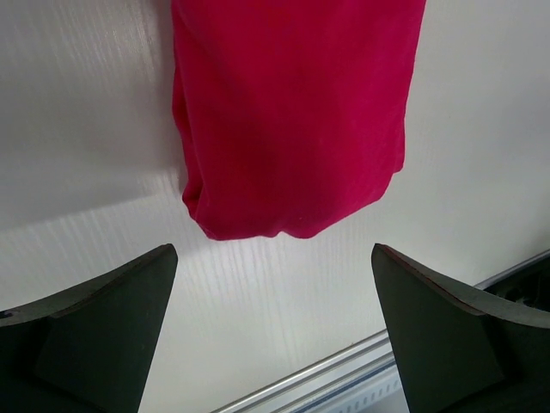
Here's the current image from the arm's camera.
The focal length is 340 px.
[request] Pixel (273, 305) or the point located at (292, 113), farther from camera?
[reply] Pixel (273, 305).
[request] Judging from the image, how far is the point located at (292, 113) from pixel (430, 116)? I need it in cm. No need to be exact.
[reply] 14 centimetres.
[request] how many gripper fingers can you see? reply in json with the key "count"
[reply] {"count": 2}
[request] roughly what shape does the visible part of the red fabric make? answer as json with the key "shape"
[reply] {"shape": "roughly rectangular"}
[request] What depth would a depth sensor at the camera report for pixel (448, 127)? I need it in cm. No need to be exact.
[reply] 24 centimetres.
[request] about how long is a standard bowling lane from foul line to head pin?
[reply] about 60 feet (18 m)
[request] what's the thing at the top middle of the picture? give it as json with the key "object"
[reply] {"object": "folded red cloth"}
